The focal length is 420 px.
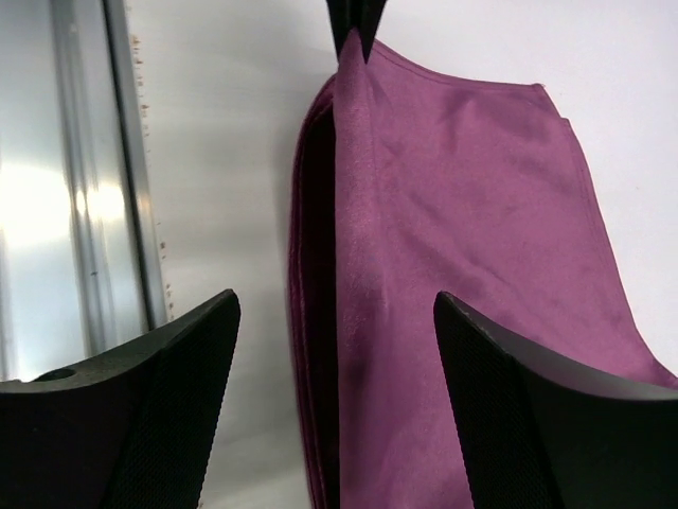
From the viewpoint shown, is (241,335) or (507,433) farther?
(241,335)

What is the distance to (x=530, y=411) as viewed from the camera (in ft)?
0.25

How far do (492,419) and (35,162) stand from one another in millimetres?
170

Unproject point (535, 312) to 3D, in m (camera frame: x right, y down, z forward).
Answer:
(0.111, 0.033, 0.234)

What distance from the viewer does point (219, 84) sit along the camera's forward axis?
189 millimetres

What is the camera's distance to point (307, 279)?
0.18m

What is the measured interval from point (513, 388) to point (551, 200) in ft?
0.72

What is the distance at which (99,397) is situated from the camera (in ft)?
0.22

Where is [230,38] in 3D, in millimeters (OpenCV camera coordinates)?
(-53, -103, 197)

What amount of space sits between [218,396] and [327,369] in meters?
0.06

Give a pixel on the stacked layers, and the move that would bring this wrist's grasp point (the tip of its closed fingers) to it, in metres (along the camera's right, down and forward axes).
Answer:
(445, 266), offset (0.057, -0.011, 0.065)

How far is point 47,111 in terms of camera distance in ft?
0.50

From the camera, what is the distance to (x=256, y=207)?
181 mm

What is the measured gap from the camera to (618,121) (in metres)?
0.34

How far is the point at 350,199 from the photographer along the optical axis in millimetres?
151

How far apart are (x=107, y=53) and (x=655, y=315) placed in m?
0.36

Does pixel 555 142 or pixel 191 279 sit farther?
pixel 555 142

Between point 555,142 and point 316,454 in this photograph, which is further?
point 555,142
